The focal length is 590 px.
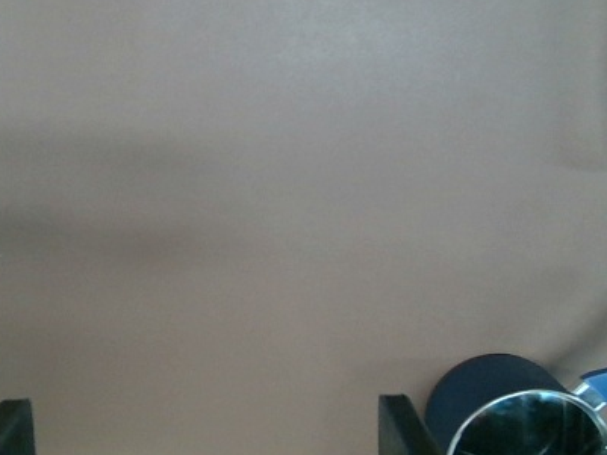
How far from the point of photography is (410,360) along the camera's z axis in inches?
26.34

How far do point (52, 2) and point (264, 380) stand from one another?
1.485ft

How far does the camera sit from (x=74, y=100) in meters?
0.561

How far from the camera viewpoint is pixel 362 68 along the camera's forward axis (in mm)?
584

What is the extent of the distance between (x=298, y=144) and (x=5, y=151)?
29.9 centimetres

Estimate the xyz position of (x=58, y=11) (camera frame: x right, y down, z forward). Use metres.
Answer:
(-0.239, -0.211, 0.538)

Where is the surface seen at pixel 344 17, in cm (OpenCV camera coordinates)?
(4.0, -20.7, 56.9)

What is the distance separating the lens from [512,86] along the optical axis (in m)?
0.604

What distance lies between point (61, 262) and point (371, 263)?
32.9 cm

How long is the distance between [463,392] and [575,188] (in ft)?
0.798

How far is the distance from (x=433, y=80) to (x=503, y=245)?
19.2cm

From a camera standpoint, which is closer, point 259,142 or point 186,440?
point 259,142

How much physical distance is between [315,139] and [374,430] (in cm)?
33.8

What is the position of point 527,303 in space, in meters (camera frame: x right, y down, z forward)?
(0.241, 0.081, 0.666)

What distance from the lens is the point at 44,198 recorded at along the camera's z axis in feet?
1.909

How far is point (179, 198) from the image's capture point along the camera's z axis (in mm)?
597

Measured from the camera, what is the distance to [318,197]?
24.09 inches

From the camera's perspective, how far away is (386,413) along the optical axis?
0.143 m

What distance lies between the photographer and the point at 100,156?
577 mm

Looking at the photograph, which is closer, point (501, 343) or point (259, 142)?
point (259, 142)
